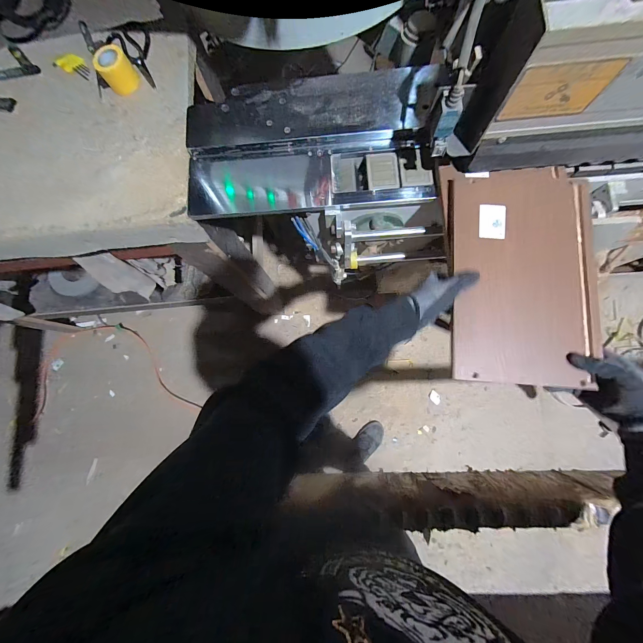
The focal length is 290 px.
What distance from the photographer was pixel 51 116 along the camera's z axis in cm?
61.5

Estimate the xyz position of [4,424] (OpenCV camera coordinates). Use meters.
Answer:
(-1.770, 0.574, 1.599)

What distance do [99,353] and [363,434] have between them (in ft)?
4.554

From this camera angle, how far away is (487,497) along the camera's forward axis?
465mm

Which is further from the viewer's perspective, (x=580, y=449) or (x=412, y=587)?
(x=580, y=449)

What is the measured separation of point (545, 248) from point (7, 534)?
89.33 inches

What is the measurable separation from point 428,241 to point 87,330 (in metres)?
1.657

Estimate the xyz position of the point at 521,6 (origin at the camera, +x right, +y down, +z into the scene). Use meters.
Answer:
(0.228, -0.359, 0.326)

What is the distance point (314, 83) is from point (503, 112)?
0.362 m

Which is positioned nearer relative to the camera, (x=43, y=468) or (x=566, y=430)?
(x=566, y=430)

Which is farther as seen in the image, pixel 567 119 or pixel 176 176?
pixel 176 176

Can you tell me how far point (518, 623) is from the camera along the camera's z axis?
0.819 metres

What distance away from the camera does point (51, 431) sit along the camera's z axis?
1.357 m

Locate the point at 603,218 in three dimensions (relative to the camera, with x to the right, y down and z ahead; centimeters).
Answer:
(52.6, -19.2, 53.4)

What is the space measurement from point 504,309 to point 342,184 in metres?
0.365

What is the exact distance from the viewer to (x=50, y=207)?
22.48 inches

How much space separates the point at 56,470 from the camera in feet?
4.557

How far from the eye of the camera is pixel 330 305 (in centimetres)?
138.2

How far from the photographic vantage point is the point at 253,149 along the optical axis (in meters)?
0.568

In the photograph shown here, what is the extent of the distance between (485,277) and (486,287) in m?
0.018

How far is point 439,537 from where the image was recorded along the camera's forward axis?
4.285 ft

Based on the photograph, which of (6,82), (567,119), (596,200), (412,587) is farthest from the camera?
(6,82)

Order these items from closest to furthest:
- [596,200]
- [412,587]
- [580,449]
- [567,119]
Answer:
[412,587]
[567,119]
[596,200]
[580,449]
